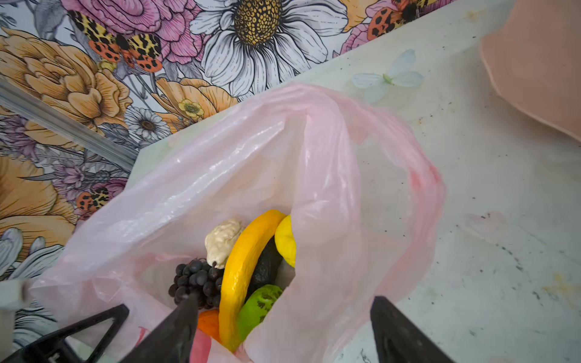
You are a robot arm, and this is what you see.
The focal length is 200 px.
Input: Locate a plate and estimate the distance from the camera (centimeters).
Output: plate not found
